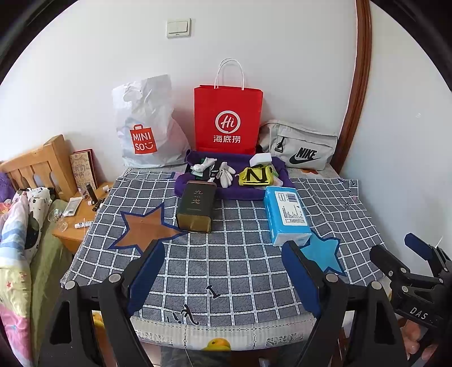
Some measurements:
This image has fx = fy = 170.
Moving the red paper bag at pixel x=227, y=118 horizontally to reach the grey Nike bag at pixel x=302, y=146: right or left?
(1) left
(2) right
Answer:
(2)
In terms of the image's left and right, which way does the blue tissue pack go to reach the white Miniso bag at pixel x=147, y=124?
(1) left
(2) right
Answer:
(1)
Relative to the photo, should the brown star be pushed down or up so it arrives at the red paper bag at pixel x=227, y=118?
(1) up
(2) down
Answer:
(1)
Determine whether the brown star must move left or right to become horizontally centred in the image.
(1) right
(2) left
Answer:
(1)
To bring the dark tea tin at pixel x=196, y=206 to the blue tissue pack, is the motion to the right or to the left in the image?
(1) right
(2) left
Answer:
(1)
